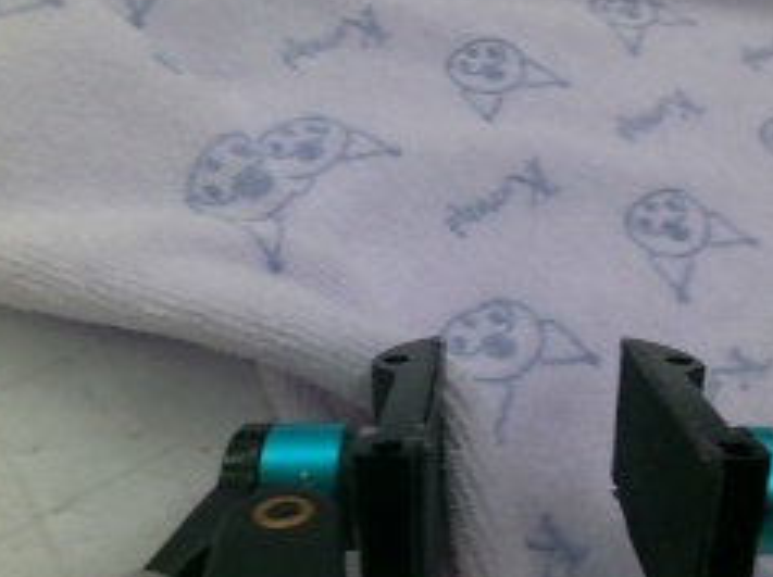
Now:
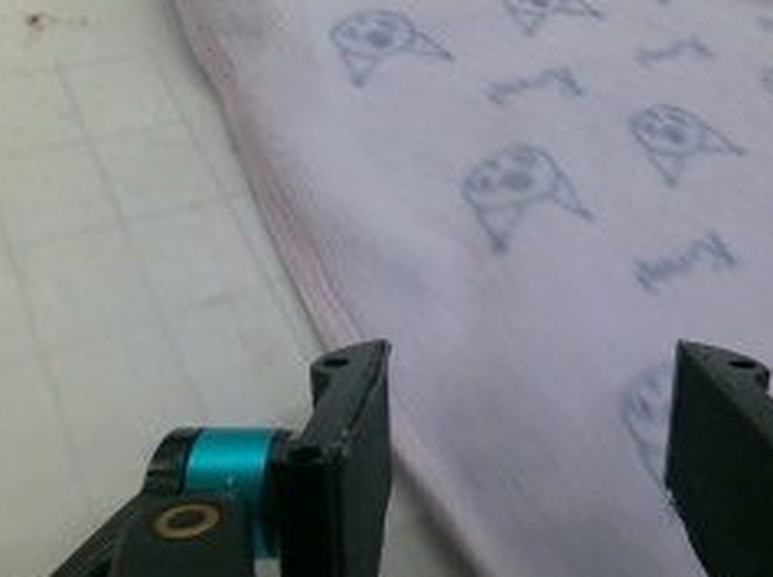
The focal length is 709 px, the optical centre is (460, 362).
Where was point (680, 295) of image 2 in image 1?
hidden
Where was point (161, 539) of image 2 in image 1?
on the gripper
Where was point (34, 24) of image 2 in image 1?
out of view
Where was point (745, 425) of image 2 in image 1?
on the gripper
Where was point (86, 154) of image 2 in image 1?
out of view
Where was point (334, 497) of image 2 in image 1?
on the gripper
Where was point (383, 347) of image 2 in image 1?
on the gripper
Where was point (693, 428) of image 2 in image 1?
on the gripper
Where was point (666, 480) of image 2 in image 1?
on the gripper
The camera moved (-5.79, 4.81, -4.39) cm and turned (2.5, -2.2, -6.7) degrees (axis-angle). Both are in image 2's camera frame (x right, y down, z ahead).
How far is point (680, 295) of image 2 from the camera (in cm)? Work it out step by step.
Same point in image 1: hidden, so can't triangulate
Estimated depth ≈ 15.1 cm
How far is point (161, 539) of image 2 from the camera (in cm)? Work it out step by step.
Same point in image 1: it moves with the camera, so can't triangulate
Estimated depth ≈ 6.3 cm
